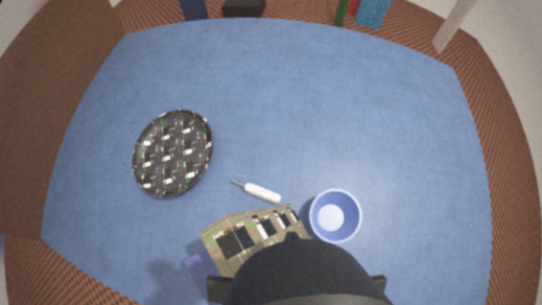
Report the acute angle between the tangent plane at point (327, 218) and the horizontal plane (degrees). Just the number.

0

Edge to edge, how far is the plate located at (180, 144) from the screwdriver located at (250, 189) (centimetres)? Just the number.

6

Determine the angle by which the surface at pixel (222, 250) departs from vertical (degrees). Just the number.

66

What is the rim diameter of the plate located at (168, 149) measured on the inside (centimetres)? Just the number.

21

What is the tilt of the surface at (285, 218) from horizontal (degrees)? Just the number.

66

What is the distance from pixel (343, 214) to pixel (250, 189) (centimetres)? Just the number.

19

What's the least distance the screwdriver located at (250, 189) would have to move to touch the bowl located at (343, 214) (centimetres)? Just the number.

6

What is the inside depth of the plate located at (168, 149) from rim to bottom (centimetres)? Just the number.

2

